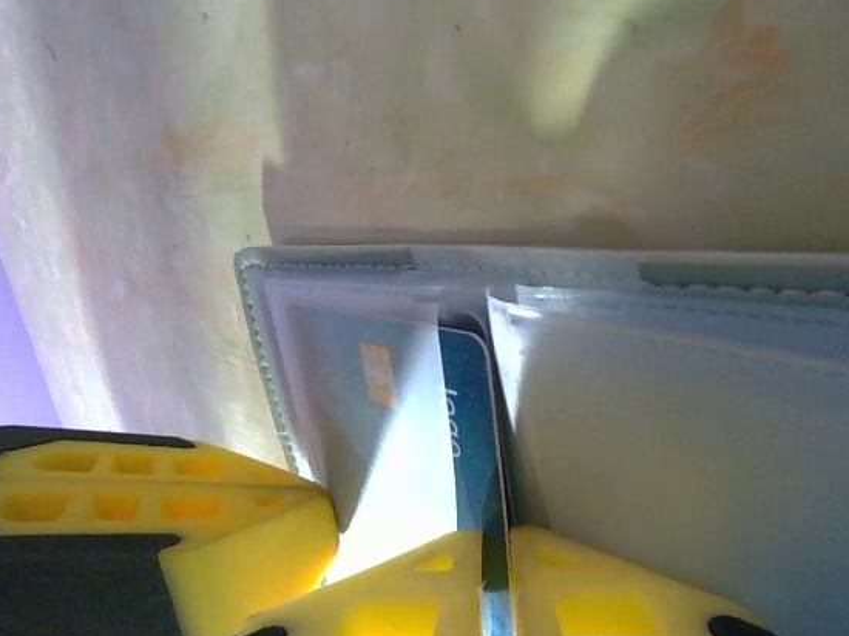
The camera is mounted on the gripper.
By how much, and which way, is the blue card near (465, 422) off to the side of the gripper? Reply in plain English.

The left-right offset of the blue card near (465, 422) with respect to the end effector is 5 mm to the left.

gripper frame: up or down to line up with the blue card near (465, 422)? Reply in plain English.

For pointing at the blue card near (465, 422), the required vertical shift in the tool frame is up.

